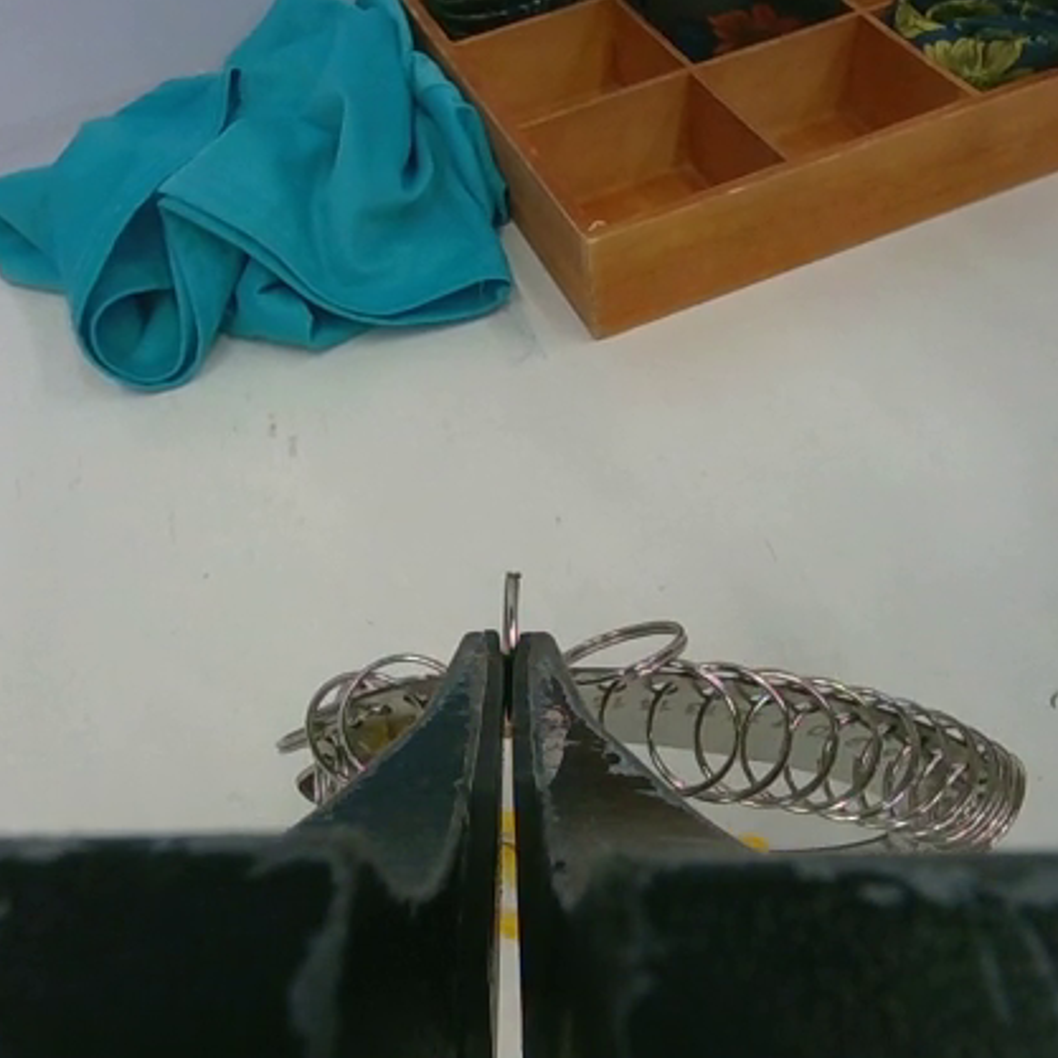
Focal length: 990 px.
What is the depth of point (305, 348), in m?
0.416
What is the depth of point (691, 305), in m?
0.401
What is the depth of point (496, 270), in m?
0.401
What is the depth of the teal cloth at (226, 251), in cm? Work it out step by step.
Real span ≈ 19.4 cm
Edges: (82, 345), (463, 99)
Apparent span = √((463 − 82)² + (345 − 99)²) = 454 px
Depth = focal length × real span / apparent span = 990 × 19.4 / 454 = 42.3 cm
